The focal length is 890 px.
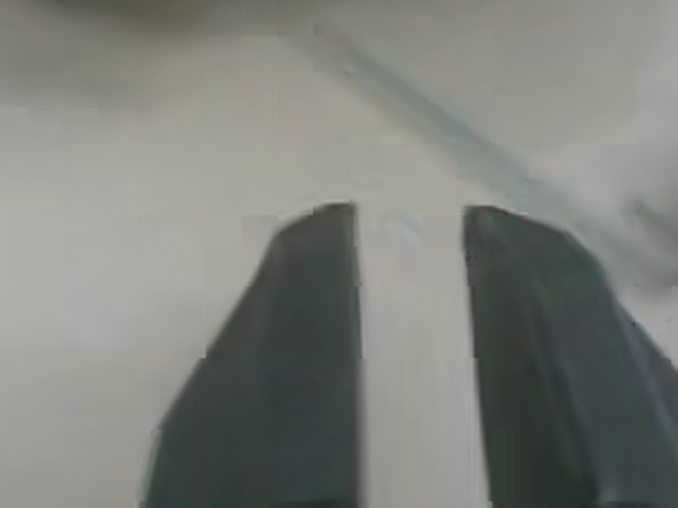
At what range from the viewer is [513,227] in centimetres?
8.4

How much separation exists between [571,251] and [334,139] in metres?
0.102

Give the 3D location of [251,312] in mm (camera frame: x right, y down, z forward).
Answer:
(-7, 5, 74)

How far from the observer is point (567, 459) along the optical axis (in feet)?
0.205

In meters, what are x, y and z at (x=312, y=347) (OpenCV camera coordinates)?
(-0.002, 0.007, 0.069)

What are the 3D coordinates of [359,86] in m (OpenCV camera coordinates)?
(0.004, -0.037, 0.192)

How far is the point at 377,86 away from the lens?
0.634 ft

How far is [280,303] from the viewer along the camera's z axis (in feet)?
0.243

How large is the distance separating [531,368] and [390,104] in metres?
0.126

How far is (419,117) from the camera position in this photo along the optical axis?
0.611 ft

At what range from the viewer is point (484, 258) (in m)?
0.084

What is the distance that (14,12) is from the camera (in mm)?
196

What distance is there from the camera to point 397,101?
19.0cm

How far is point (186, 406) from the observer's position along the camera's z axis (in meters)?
0.068
